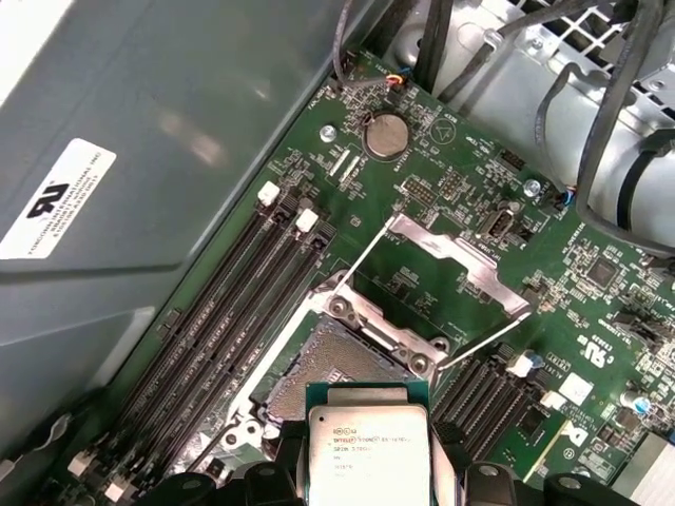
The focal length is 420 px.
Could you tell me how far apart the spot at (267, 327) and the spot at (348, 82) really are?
About 11.7 cm
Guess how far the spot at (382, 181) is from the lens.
About 19.9 cm
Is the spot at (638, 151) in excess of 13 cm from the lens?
Yes
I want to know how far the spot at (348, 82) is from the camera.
About 18.3 cm
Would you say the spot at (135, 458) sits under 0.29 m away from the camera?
Yes
